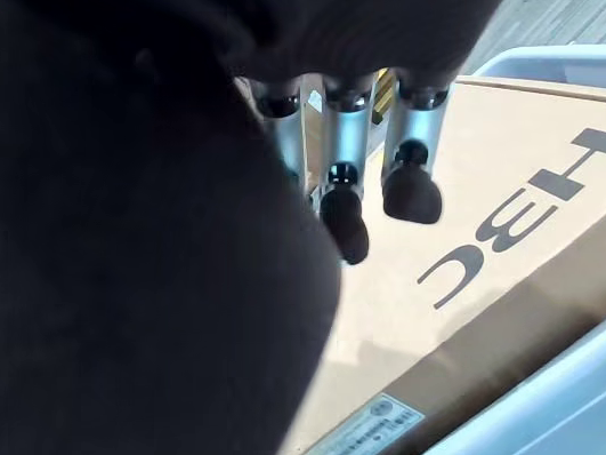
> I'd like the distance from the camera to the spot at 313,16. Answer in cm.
6.3
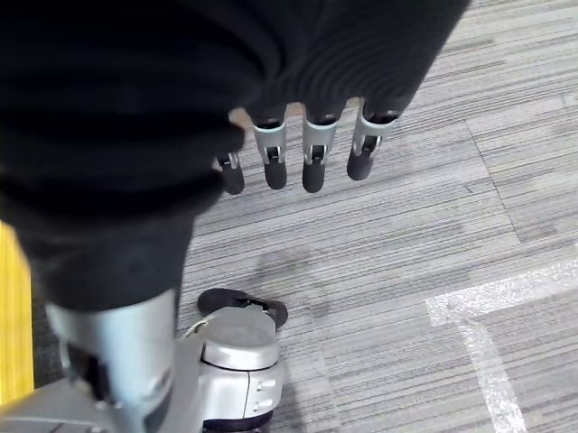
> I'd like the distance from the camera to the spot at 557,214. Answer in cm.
53.8
